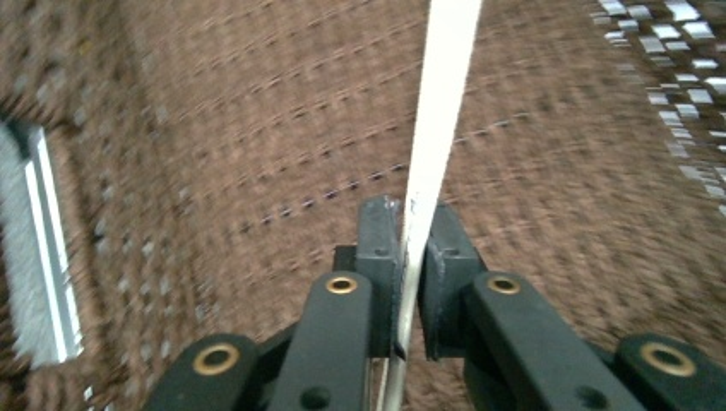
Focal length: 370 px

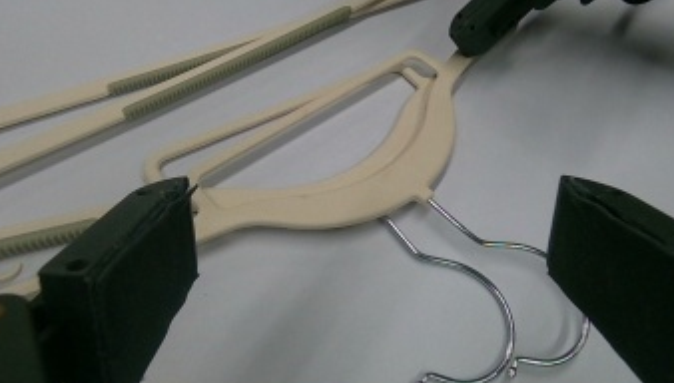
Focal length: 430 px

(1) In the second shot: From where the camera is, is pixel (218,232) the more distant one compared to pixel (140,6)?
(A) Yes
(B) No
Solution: (B) No
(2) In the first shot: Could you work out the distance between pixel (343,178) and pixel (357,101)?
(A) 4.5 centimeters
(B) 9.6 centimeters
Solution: (A) 4.5 centimeters
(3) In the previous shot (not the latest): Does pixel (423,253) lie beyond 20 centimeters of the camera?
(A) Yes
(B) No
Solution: (B) No
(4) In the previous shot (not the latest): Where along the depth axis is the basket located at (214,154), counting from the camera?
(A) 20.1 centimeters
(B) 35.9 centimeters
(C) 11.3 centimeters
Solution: (A) 20.1 centimeters
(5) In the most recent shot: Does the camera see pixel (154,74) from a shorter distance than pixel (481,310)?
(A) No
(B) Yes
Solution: (A) No
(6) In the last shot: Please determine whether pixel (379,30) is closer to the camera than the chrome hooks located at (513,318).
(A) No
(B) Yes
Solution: (A) No
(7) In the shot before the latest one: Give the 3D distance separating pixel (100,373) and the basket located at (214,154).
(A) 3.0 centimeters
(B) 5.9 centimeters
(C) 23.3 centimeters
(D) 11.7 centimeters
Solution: (D) 11.7 centimeters
